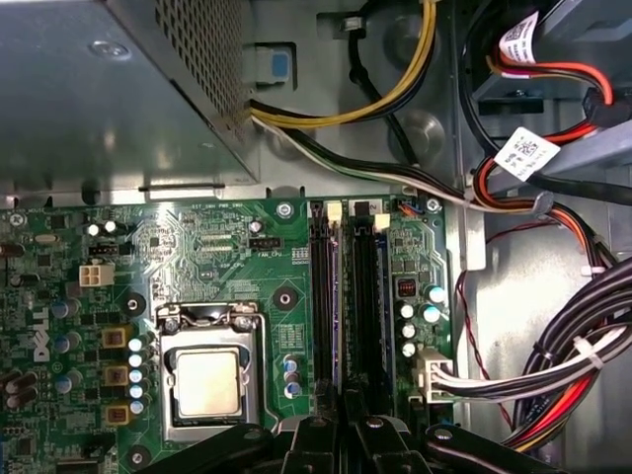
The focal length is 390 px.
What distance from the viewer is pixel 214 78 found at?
0.115 m

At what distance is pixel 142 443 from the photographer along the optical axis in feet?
0.622

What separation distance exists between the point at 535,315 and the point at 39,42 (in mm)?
229

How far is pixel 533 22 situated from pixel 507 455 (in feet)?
0.442

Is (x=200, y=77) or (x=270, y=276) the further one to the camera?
(x=270, y=276)

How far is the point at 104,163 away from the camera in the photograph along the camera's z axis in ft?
0.476

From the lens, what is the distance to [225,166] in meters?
0.158

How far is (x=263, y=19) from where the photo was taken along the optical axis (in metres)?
0.206

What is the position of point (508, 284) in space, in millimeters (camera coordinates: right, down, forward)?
(103, 23, 206)

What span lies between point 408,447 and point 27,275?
195 millimetres

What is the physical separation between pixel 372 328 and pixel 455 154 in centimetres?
10.0

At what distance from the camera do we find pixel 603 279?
140 mm

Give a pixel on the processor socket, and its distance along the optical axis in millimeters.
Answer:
(206,380), 185 millimeters

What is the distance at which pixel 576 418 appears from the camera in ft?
0.684

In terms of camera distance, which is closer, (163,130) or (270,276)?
(163,130)

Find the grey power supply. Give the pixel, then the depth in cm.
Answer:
[99, 89], 8.0 cm

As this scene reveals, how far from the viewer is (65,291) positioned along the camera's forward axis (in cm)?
19.1

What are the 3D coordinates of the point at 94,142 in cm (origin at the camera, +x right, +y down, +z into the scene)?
(-6.7, -3.0, 11.8)
